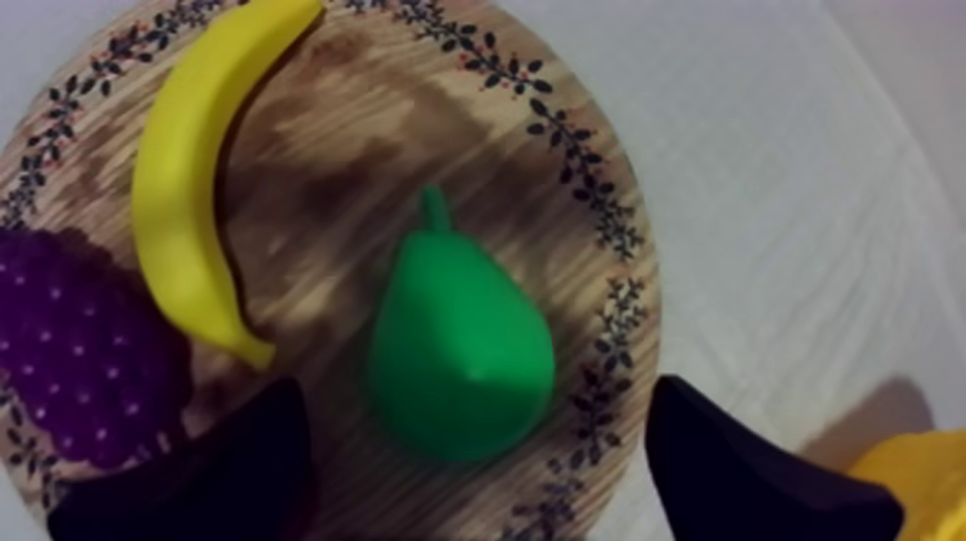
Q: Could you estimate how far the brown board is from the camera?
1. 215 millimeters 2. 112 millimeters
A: 1
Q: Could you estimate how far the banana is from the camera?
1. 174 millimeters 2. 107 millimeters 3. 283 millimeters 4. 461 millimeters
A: 1
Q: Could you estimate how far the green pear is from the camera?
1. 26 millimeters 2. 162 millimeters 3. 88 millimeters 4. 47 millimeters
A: 2
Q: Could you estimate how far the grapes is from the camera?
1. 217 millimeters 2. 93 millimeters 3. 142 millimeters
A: 3
